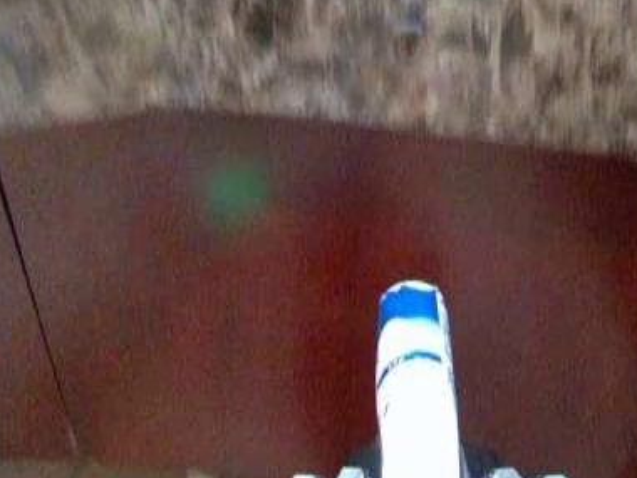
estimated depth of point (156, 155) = 48 centimeters
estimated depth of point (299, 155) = 47 centimeters
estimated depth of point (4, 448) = 66 centimeters
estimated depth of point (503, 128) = 40 centimeters
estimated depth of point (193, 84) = 41 centimeters
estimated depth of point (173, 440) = 64 centimeters
